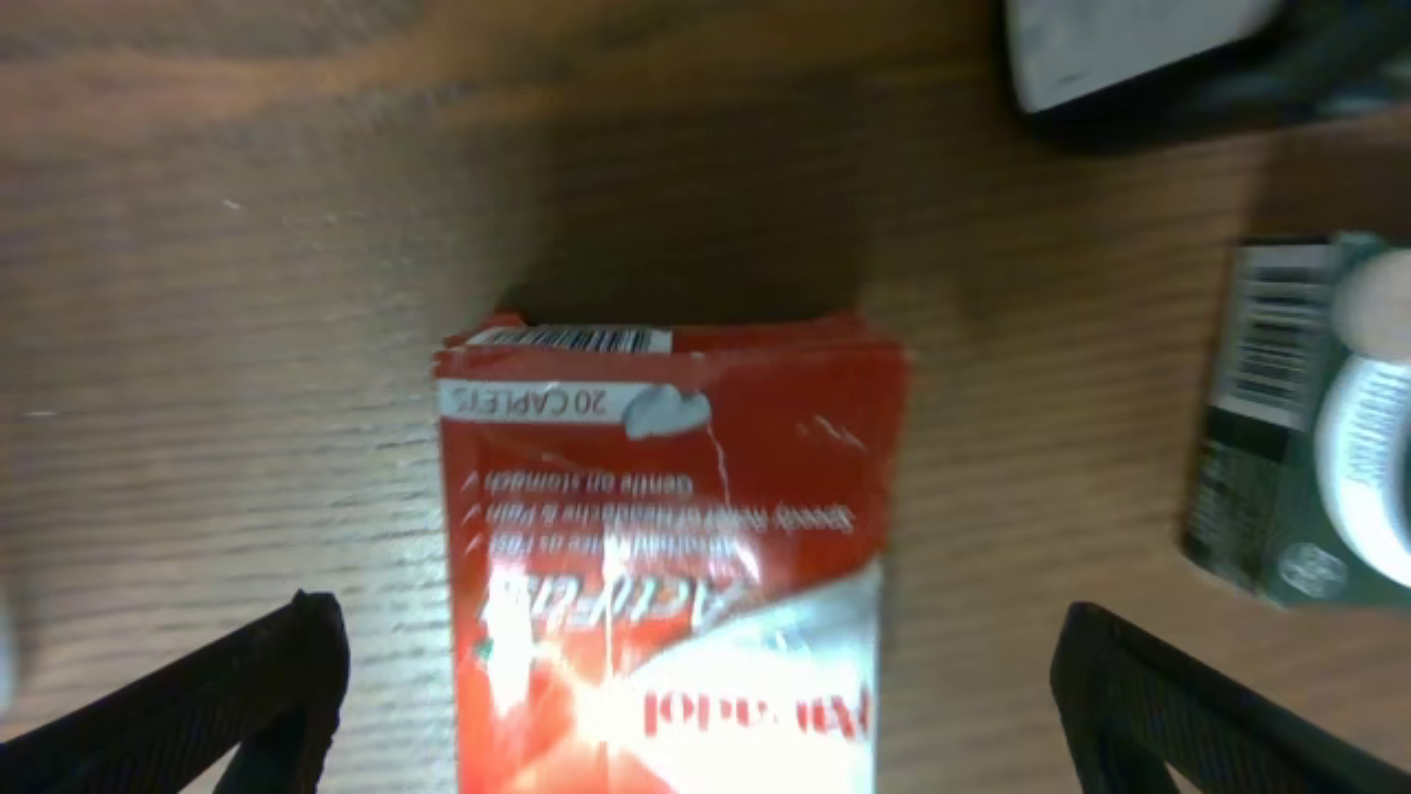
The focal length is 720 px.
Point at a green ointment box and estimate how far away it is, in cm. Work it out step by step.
Position in the image: (1295, 528)
Edges: (1295, 239), (1295, 605)
Size in pixels = 605 - 239 = 366 px
Actual size ~ 6.3 cm
Depth = focal length * actual size / size in pixels = 720 * 6.3 / 366 = 12.4 cm
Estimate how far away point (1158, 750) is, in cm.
7.5
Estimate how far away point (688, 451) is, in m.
0.104
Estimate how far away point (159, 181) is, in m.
0.129
